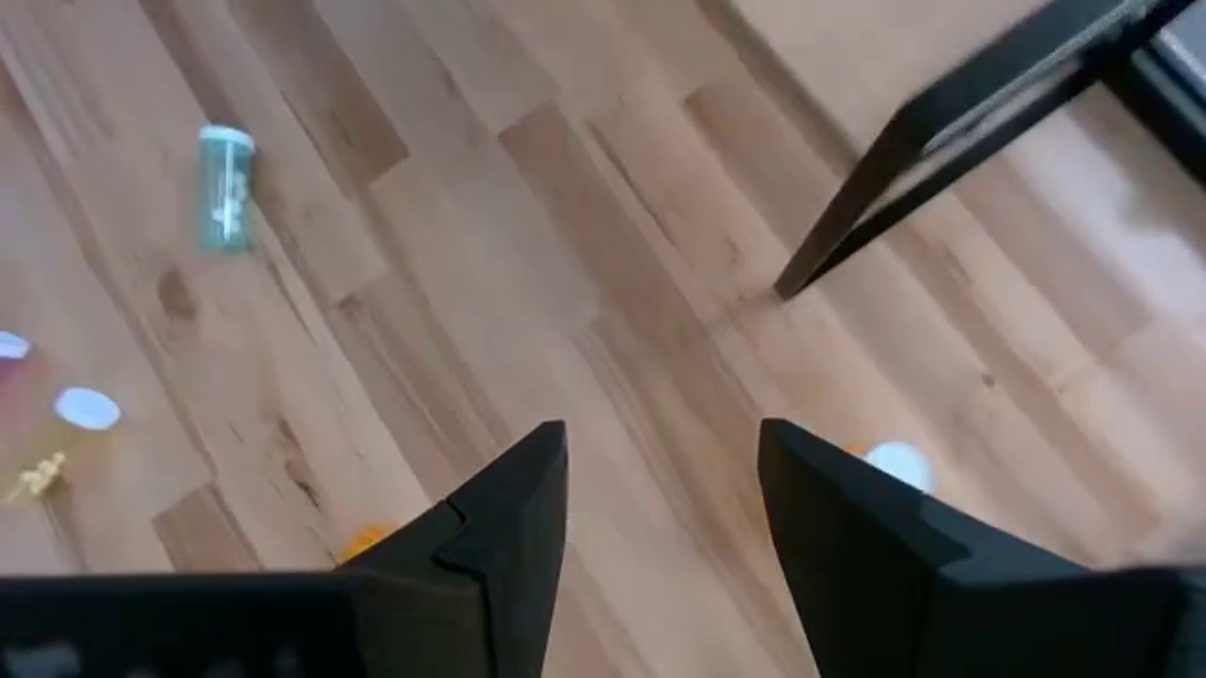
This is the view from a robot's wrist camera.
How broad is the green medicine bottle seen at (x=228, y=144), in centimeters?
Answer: Around 2.6 cm
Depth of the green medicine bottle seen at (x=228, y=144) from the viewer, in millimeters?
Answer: Around 327 mm
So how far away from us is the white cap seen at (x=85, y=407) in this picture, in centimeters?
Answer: Around 31.9 cm
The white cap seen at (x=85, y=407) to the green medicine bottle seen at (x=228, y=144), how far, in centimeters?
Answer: Around 15.9 cm
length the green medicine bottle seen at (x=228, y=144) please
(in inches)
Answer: Around 2.6 in
